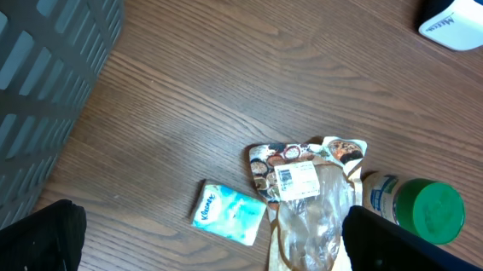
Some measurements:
With the photo rotated by one half turn, is the glossy teal tissue pack to the right or left of the green-lidded jar? right
Starting from the centre of the picture, which direction leads away from the green-lidded jar, right or left? left
To centre the grey slatted basket located at (31, 24) by extending the frame, which side should I extend, right or left? left
